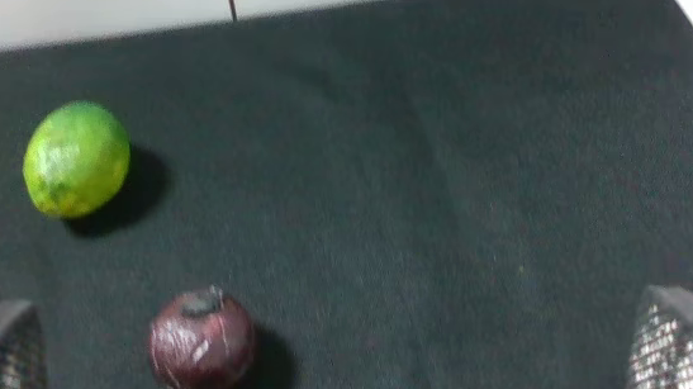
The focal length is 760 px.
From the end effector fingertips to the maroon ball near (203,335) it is 294 mm.
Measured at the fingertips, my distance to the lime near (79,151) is 412 mm.
